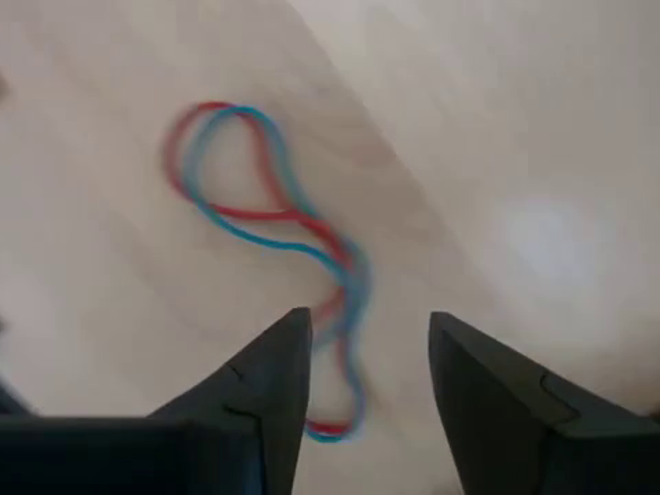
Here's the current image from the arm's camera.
the surface at (142, 154) range from camera (millimetres) = 157
the surface at (219, 135) depth from viewpoint (millimetres) = 154
the surface at (369, 176) distance from lens (millimetres) = 156
the surface at (491, 464) compared to the surface at (215, 227), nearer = surface at (491, 464)
lens-to-surface at (403, 172) distance (millimetres) = 155
measured depth of the surface at (272, 418) (millimetres) = 64
distance the surface at (369, 176) to the surface at (403, 172) (millimetres) = 12
